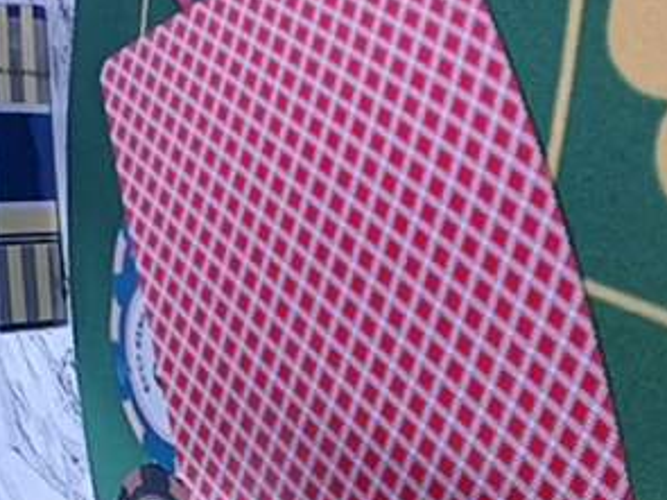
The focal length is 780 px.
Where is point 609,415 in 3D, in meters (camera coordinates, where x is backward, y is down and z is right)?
(-0.084, 0.018, 0.032)

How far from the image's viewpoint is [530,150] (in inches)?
3.55

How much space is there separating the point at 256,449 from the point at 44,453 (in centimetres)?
14.0

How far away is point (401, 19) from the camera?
9.9 cm

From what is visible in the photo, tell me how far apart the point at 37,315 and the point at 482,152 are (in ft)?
0.456

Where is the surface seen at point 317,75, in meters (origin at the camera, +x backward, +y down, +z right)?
(-0.104, -0.024, -0.002)

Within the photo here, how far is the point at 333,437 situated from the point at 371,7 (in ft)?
0.186

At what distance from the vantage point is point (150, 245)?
11.6cm

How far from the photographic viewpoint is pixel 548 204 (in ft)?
0.291

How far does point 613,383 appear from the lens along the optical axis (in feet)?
0.276

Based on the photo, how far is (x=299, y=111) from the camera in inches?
4.15

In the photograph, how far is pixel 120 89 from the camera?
0.122 metres

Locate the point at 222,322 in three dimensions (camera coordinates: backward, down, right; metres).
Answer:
(-0.109, 0.010, -0.016)

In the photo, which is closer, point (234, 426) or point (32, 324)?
point (234, 426)

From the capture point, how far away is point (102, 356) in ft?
0.584

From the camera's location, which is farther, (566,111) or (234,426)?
(234,426)

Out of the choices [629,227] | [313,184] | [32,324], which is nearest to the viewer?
[629,227]

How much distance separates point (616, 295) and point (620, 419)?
0.045 ft

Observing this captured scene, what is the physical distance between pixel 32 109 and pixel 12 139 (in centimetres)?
1.0

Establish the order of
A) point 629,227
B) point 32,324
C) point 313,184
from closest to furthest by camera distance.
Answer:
1. point 629,227
2. point 313,184
3. point 32,324

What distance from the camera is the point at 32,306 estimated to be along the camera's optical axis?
19.0cm

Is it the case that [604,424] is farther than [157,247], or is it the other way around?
[157,247]
